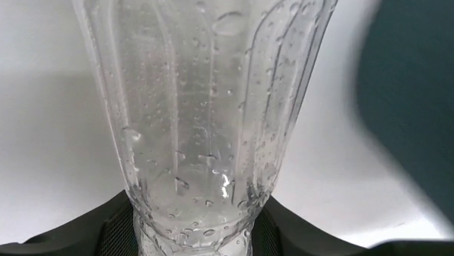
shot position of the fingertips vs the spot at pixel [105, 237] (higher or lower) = Higher.
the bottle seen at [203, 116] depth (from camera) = 3.0 inches.
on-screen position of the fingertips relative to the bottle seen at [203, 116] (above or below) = Below.
